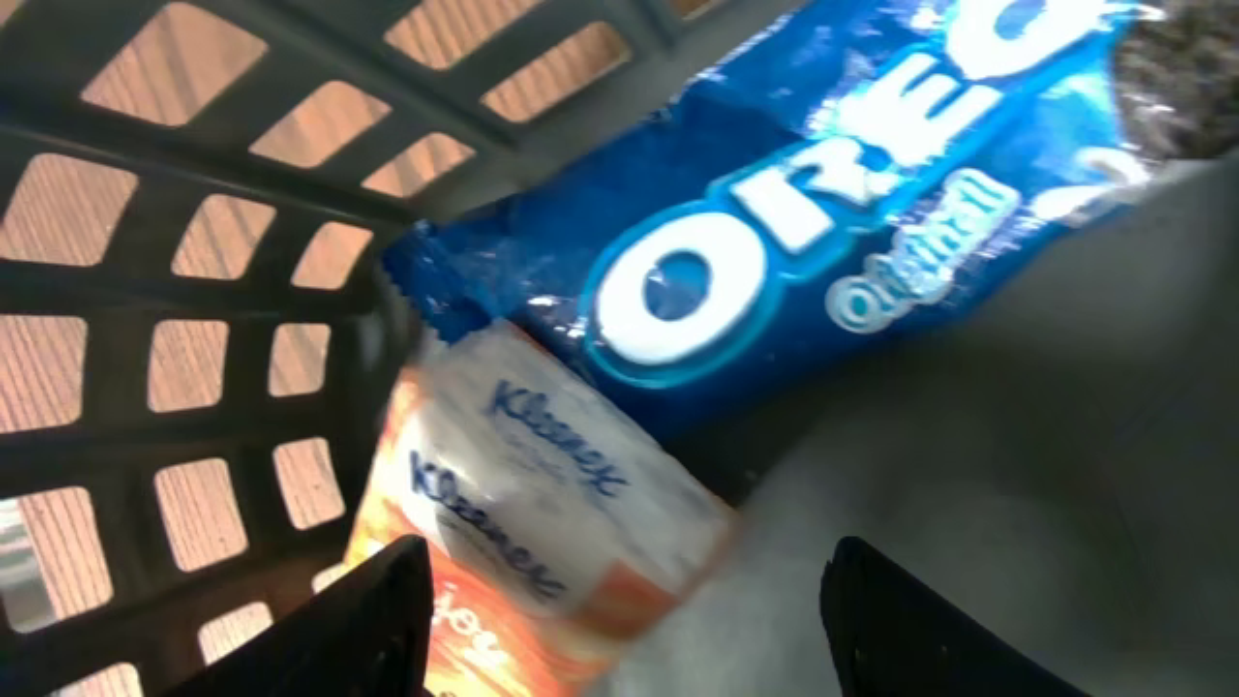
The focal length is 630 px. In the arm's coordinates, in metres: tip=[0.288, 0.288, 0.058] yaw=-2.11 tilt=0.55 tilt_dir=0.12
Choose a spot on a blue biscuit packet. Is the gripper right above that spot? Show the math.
Blue biscuit packet: at (815, 210)
Where the gripper would land: (617, 570)
Gap right in the picture ≈ 0.027 m
Gap up in the picture ≈ 0.056 m
Picture right, in the arm's axes = (cos(yaw), sin(yaw)) = (cos(-2.11), sin(-2.11)) = (-0.513, -0.858)
Picture up, in the arm's axes = (-sin(yaw), cos(yaw)) = (0.858, -0.513)
Move = gap right × picture right + gap up × picture up = 0.027 × (-0.513, -0.858) + 0.056 × (0.858, -0.513) = (0.034, -0.052) m
Goal = tip + move = (0.288, 0.288) + (0.034, -0.052) = (0.322, 0.236) m
Distance to move = √(0.034² + (-0.052)²) = 0.062 m
Lined up (within 0.02 m)? 0.062 ≥ 0.02, so no
